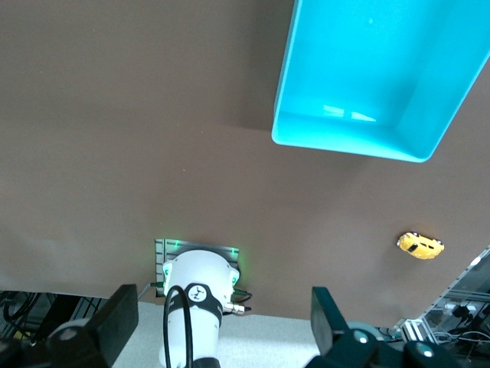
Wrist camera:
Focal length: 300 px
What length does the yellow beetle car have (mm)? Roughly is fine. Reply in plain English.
The real-world length of the yellow beetle car comes to approximately 98 mm.
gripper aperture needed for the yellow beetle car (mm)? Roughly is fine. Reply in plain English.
Side to side, the width of the yellow beetle car is about 54 mm.
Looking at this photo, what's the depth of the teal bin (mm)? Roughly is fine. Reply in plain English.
From the lens, the teal bin is about 465 mm away.
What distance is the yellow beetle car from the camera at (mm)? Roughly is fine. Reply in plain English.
The yellow beetle car has a depth from the camera of 650 mm.
